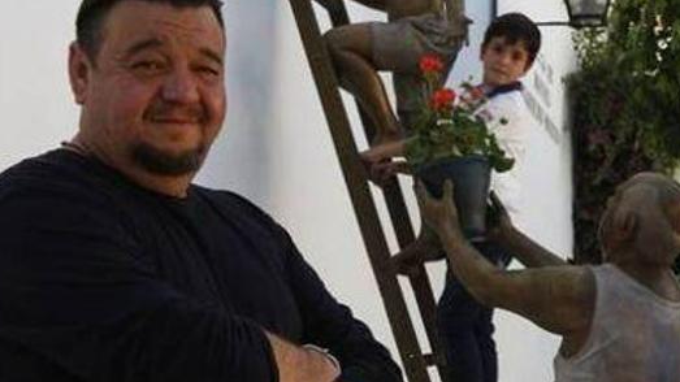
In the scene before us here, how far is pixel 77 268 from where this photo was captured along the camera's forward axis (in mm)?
1375

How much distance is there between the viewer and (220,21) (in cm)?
167

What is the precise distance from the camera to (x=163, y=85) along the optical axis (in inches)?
61.2

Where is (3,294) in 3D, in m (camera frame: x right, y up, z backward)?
(-0.39, -0.12, -1.38)

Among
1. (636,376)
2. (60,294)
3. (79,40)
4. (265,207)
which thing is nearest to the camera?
(60,294)

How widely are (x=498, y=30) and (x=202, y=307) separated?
8.70ft

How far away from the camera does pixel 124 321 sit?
1.35 meters

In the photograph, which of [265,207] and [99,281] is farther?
[265,207]

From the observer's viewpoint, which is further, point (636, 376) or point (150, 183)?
point (636, 376)

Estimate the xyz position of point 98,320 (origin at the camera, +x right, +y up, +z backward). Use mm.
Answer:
(-275, -150, -1347)

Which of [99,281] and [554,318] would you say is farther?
[554,318]

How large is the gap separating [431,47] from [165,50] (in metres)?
2.01

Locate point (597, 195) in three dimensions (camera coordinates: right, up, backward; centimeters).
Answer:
(268, -4, -1158)

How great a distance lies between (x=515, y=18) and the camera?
152 inches

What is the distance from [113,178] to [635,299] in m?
1.51

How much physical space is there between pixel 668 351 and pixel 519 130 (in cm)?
146

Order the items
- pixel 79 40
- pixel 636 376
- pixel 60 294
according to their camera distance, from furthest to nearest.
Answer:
pixel 636 376, pixel 79 40, pixel 60 294

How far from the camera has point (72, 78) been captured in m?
1.63

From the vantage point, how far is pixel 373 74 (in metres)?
3.48

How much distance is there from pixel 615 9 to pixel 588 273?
8.63ft

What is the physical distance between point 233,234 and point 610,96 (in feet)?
32.7

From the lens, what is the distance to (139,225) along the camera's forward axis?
4.96ft

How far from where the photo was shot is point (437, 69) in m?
3.27
